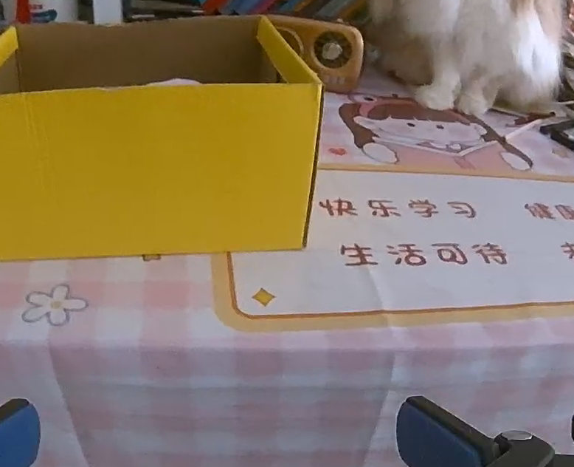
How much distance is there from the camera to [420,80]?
69.4cm

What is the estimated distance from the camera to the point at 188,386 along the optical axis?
0.305 m

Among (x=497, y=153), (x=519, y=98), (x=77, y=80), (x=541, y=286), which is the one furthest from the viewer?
(x=519, y=98)

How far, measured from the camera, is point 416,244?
0.399 meters

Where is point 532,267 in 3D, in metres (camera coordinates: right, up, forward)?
(0.188, -0.023, 0.392)

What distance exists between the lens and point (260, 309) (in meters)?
0.323

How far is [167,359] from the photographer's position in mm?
294

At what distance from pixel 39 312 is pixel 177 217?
104mm

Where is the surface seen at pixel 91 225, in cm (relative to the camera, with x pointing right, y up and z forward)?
(-12.3, 0.6, 33.2)

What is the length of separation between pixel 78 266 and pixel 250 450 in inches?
6.51

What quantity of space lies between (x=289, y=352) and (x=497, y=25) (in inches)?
18.19

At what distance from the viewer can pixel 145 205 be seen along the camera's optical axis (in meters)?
0.332

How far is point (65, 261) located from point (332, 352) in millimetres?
182

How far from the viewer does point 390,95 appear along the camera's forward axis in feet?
2.263

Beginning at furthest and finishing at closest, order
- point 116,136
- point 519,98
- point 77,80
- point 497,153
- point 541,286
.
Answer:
point 519,98 → point 497,153 → point 77,80 → point 541,286 → point 116,136

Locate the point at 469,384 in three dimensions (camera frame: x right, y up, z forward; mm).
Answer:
(118, -94, 329)

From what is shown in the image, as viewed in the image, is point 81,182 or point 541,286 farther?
point 541,286

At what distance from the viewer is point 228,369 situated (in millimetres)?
301

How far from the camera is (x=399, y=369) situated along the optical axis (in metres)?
0.315

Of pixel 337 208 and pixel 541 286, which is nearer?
pixel 541 286

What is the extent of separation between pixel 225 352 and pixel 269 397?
4.4cm

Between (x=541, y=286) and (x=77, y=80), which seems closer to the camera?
(x=541, y=286)

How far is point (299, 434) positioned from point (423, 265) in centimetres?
14.3
